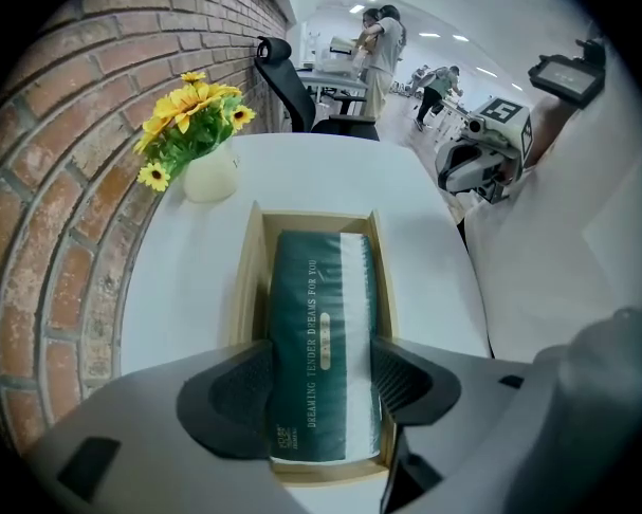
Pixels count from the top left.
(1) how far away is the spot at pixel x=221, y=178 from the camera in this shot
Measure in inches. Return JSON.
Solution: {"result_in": 8.4}
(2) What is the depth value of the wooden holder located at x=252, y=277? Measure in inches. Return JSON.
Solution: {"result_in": 5.1}
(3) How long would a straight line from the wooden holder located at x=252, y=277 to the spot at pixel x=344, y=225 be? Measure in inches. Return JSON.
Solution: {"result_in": 4.1}
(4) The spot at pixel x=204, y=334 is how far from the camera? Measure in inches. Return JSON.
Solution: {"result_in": 6.0}
